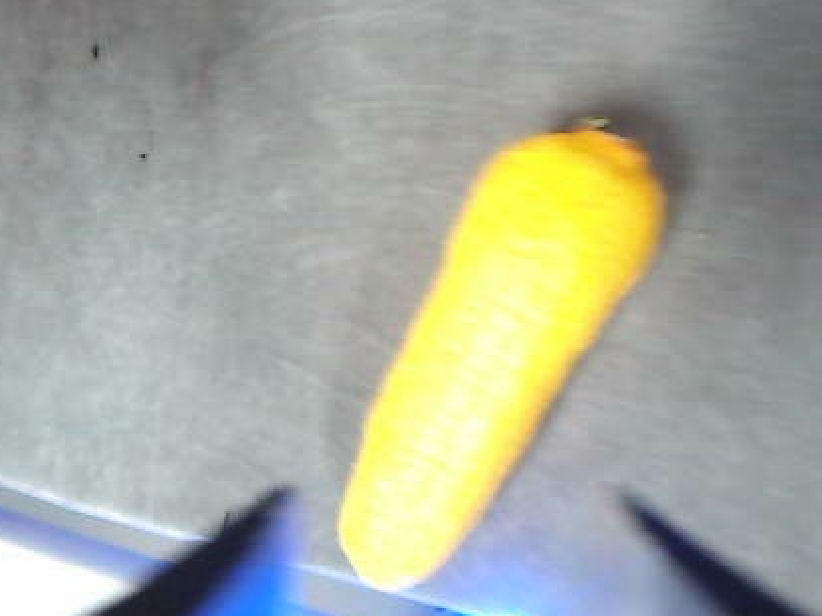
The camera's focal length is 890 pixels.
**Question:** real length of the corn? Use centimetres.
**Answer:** 13.4 cm

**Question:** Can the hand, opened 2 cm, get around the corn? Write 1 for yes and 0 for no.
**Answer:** 0

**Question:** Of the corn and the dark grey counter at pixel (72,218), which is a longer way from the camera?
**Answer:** the dark grey counter

